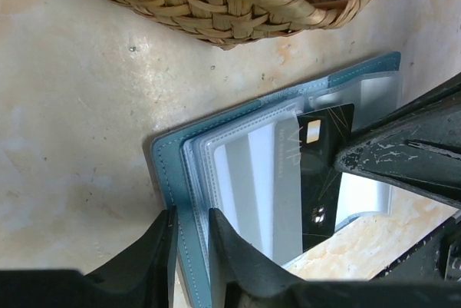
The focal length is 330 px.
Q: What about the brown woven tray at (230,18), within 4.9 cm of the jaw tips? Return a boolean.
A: false
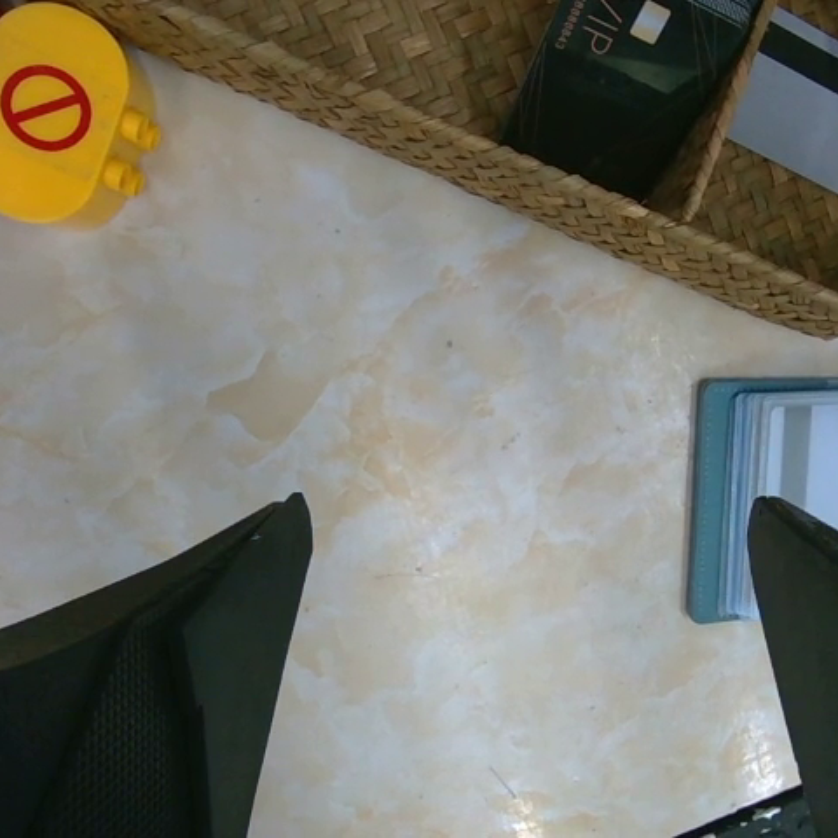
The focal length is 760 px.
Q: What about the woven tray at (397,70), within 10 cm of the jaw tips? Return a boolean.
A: false
